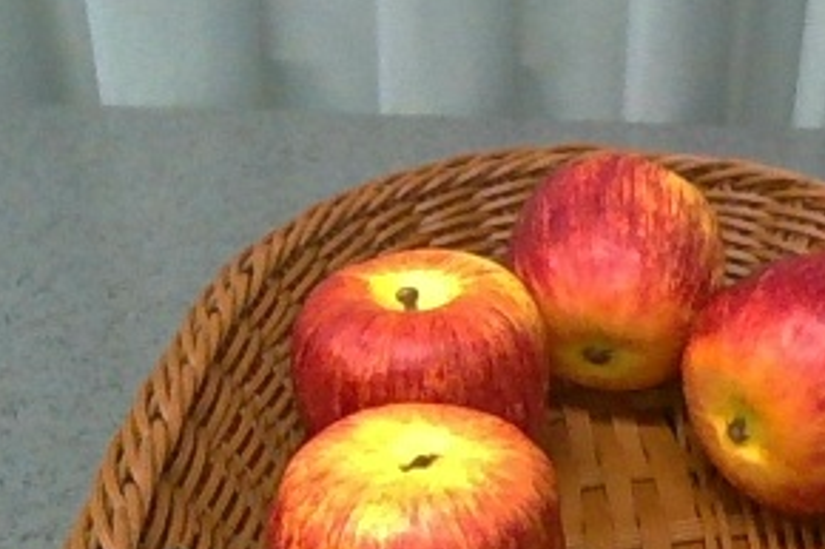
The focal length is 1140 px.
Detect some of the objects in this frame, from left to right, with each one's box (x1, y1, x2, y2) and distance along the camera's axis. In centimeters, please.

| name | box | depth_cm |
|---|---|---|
| red apple | [290, 247, 549, 438] | 29.8 |
| red apple | [509, 151, 723, 390] | 34.1 |

